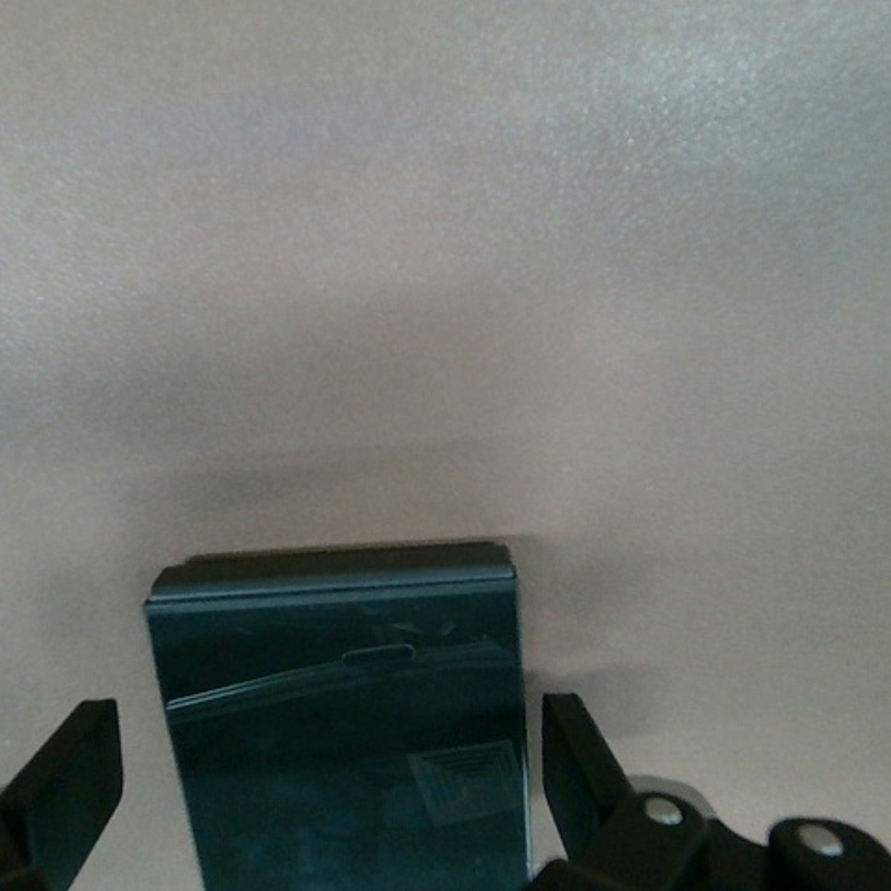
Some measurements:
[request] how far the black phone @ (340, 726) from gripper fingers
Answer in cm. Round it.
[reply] About 3 centimetres.
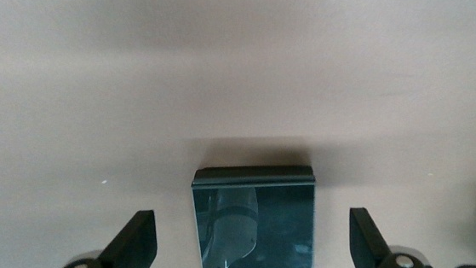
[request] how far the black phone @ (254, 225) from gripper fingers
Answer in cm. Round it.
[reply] About 3 centimetres.
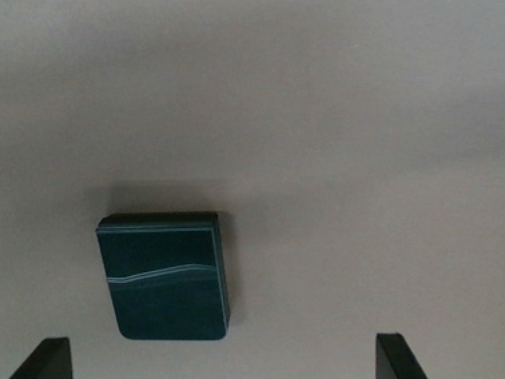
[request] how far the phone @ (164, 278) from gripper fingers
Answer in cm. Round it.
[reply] About 15 centimetres.
